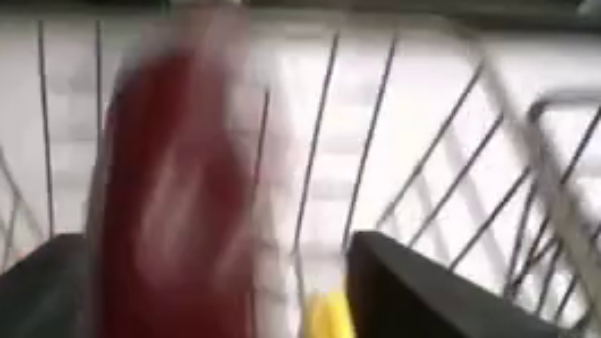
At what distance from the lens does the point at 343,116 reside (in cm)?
50.0

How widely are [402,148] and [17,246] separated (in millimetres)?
246

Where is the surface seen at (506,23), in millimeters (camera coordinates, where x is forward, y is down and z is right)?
(606, -112, 153)

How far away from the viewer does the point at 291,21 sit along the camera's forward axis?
22.56 inches

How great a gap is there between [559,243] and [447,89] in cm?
14.3

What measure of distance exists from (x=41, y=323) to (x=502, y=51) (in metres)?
0.55

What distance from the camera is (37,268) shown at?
86mm

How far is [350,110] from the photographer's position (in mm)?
508

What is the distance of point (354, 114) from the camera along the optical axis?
19.86 inches

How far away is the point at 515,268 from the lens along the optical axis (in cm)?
42.2

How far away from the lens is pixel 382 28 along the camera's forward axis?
578 mm

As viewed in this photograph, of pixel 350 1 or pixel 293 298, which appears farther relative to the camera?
pixel 350 1

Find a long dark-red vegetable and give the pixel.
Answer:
(182,275)

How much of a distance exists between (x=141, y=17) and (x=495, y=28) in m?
0.27

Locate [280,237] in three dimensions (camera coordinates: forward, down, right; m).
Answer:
(0.414, 0.037, -0.013)

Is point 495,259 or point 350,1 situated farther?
point 350,1

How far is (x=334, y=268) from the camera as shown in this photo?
1.328ft
